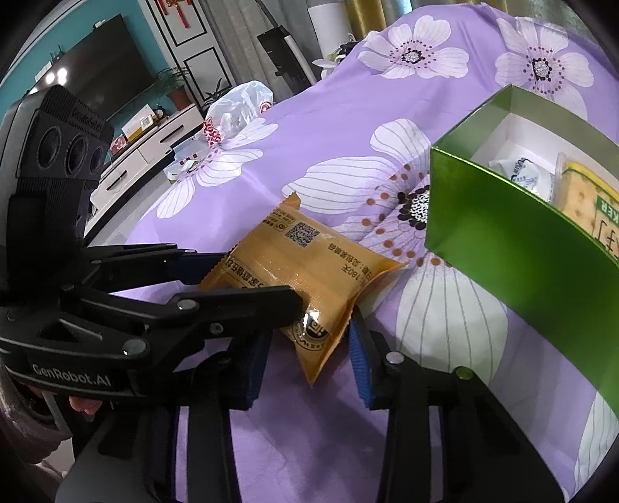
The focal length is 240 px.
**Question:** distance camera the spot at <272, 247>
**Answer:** 11.8 centimetres.

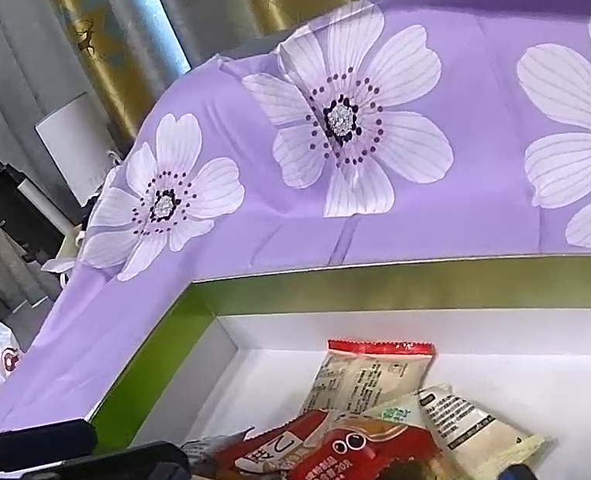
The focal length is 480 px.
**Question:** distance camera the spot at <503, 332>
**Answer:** 24.0 centimetres.

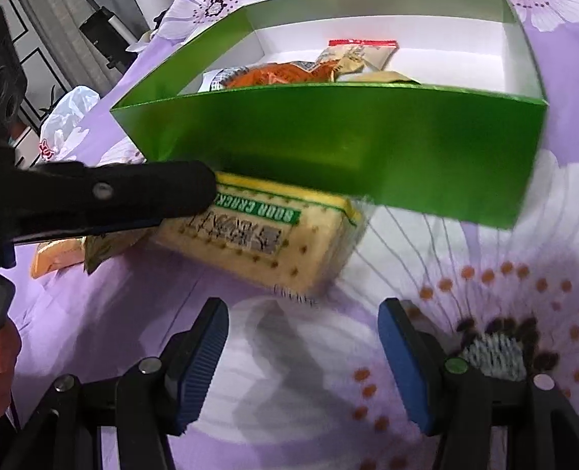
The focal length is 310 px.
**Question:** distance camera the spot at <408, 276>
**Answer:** 12.7 centimetres.

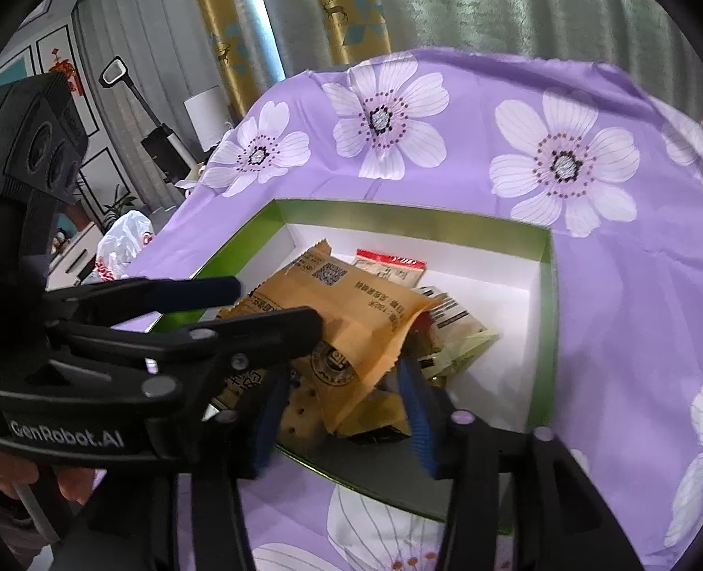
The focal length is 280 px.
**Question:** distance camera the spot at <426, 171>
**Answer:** 41.5 centimetres.

